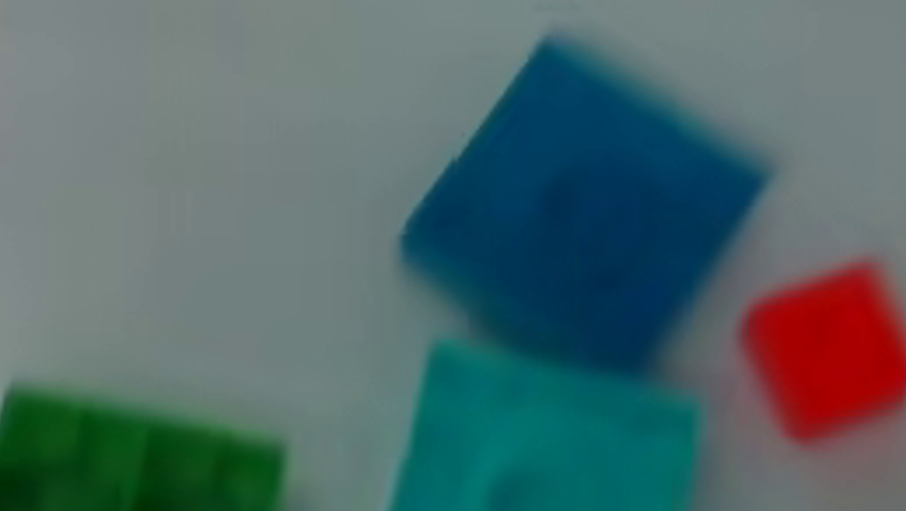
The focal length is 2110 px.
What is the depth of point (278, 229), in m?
0.253
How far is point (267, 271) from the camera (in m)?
0.251
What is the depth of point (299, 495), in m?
0.243
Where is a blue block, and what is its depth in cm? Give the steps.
Location: (582, 211)
Edge pixels: (501, 333), (655, 99)
Apparent size = √((655 − 501)² + (333 − 99)²) = 280 px
Physical size ≈ 3.5 cm
Distance = focal length × physical size / apparent size = 2110 × 3.5 / 280 = 26.4 cm
